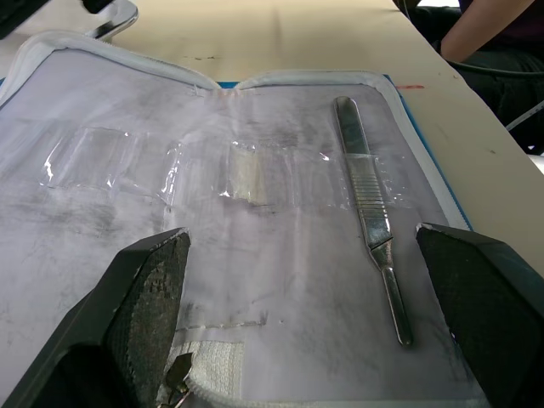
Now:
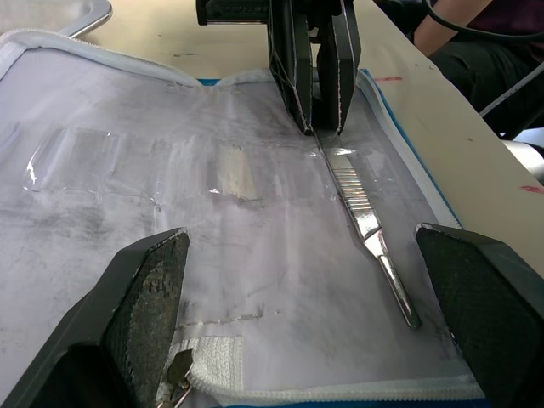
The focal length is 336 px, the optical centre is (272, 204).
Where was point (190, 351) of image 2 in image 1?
[190, 355]
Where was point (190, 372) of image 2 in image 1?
[189, 377]
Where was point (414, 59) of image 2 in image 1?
[438, 68]
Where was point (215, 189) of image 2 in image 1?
[226, 193]
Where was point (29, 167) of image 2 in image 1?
[46, 164]
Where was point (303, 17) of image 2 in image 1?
moved
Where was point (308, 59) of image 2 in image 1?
moved
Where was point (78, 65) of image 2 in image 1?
[102, 65]
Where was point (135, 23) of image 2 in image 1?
[160, 26]
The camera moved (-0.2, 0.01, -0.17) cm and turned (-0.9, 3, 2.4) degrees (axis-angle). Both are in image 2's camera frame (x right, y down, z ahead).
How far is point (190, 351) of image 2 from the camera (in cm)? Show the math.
Match in image 1: (190, 355)
Lens distortion: small
With the camera's turn undone = (190, 355) rotated by (0.9, -3, -2.4) degrees = (178, 354)
Parallax in x = 178 - 190 = -12 px
Pixels from centre = 178 - 272 = -94 px
Depth = (focal length × move right - pixels from centre × move ahead) / parallax = (336 × (-0.2) - (-94) × (-0.17)) / (-12) = (-67.2 - 15.98) / (-12) = -83.18 / (-12) = 6.9 cm
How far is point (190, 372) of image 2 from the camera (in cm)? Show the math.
Match in image 1: (189, 377)
Lens distortion: small
With the camera's turn undone = (189, 377) rotated by (0.9, -3, -2.4) degrees = (178, 376)
Parallax in x = 178 - 190 = -12 px
Pixels from centre = 178 - 272 = -94 px
Depth = (focal length × move right - pixels from centre × move ahead) / parallax = (336 × (-0.2) - (-94) × (-0.17)) / (-12) = (-67.2 - 15.98) / (-12) = -83.18 / (-12) = 6.9 cm
